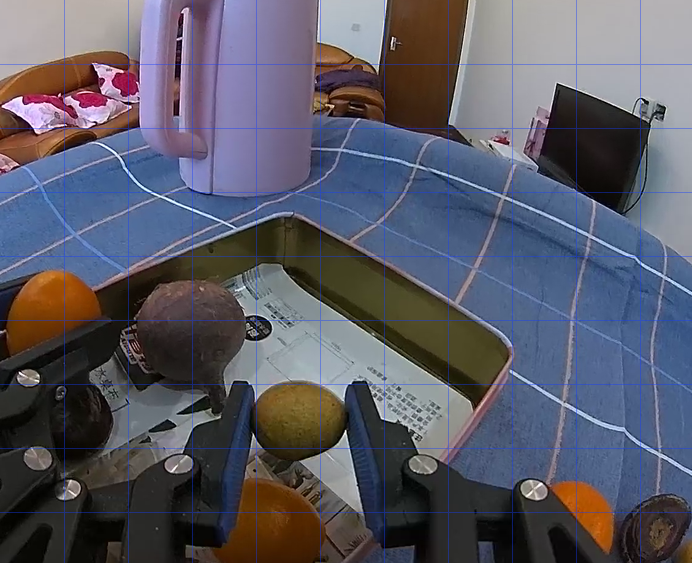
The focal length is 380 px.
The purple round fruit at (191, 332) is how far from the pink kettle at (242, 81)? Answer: approx. 228 mm
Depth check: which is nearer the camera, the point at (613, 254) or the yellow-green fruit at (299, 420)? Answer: the yellow-green fruit at (299, 420)
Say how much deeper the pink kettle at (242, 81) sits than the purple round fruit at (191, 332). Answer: approx. 131 mm
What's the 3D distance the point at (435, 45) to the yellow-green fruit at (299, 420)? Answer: approx. 4386 mm
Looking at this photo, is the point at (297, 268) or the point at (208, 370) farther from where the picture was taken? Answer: the point at (297, 268)
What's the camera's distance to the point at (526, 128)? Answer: approx. 2306 mm
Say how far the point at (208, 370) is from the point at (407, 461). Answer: approx. 100 mm
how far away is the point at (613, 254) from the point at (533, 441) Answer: approx. 206 mm
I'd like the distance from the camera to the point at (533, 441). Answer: approx. 165 mm
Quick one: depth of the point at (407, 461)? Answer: approx. 78 mm
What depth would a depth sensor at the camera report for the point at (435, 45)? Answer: approx. 3470 mm
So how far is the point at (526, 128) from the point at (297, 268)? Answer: approx. 2689 mm
